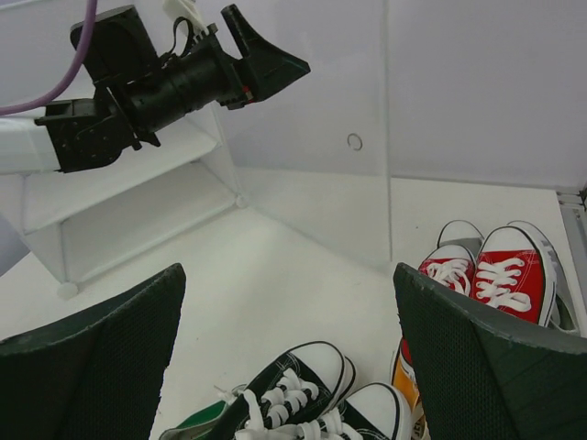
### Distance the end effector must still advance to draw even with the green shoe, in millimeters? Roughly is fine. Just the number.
22

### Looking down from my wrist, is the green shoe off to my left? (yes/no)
Yes

